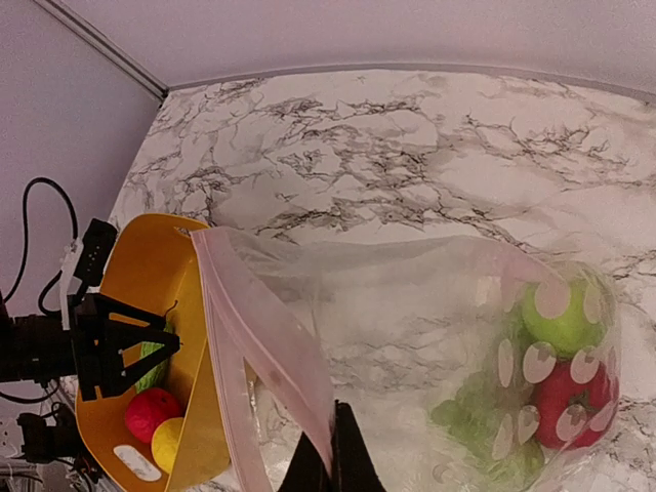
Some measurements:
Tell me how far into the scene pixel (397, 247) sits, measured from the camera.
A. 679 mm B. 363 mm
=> B. 363 mm
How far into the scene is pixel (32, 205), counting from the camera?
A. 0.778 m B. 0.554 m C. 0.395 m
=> B. 0.554 m
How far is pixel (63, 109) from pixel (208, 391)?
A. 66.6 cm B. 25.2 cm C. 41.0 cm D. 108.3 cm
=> A. 66.6 cm
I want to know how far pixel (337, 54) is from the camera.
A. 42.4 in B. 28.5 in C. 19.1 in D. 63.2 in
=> C. 19.1 in
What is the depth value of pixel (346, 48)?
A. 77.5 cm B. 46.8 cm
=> B. 46.8 cm
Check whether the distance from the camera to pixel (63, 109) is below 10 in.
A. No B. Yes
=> A. No
